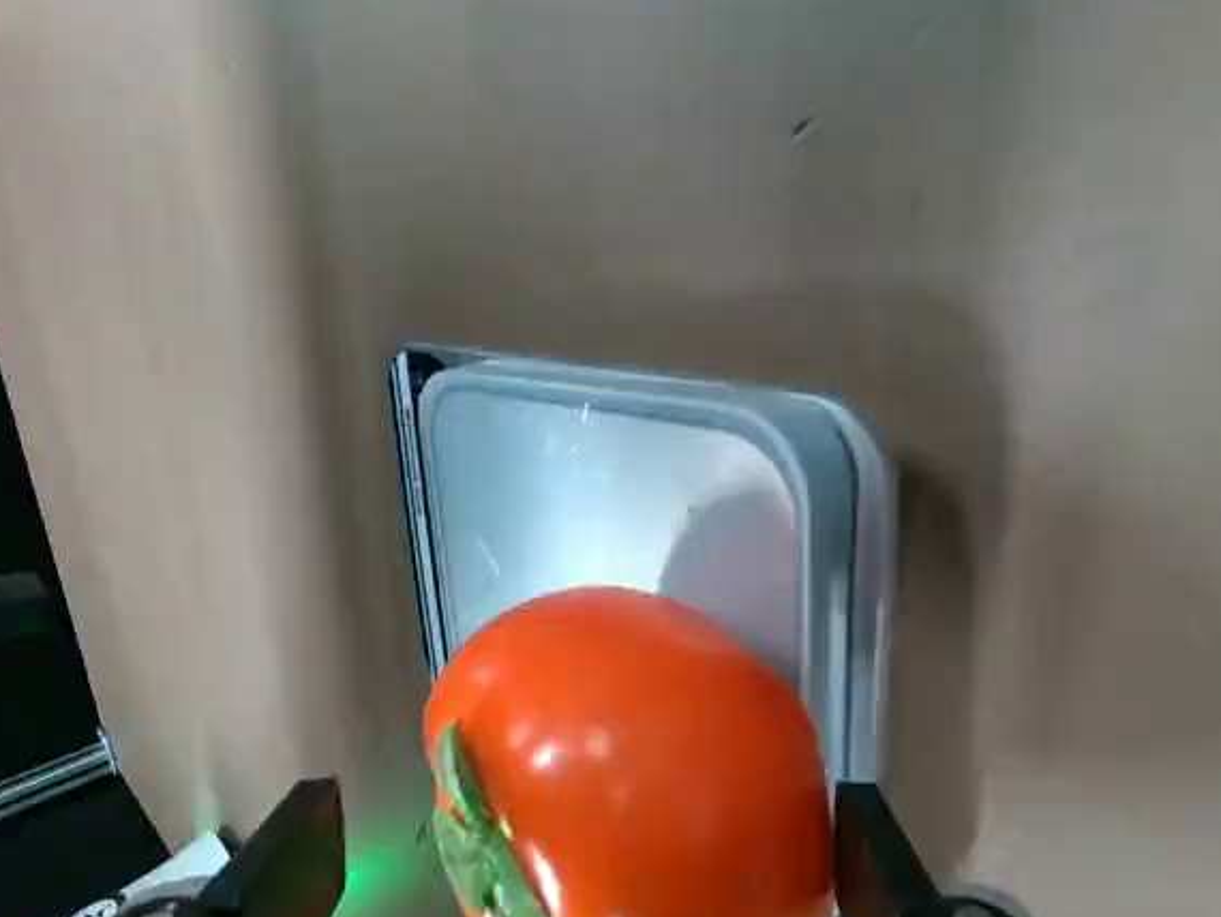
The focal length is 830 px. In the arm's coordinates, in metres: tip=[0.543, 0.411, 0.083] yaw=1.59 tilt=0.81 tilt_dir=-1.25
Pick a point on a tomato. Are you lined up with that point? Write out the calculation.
Tomato: at (632, 817)
Going straight down, the gripper lands at: (593, 788)
Gap right in the image ≈ 0.021 m
Gap up in the image ≈ 0.012 m, after correcting for the viewing angle (in raw pixels, the point is below the landing spot)
Image right, in the arm's axes = (cos(yaw), sin(yaw)) = (cos(1.59), sin(1.59)) = (-0.019, 1.000)
Image up, in the arm's axes = (-sin(yaw), cos(yaw)) = (-1.000, -0.019)
Move = gap right × image right + gap up × image up = 0.021 × (-0.019, 1.000) + 0.012 × (-1.000, -0.019) = (-0.012, 0.021) m
Target = tip + move = (0.543, 0.411) + (-0.012, 0.021) = (0.531, 0.432) m
Distance to move = √((-0.012)² + 0.021²) = 0.024 m
Lined up (within 0.02 m)? 0.024 ≥ 0.02, so no
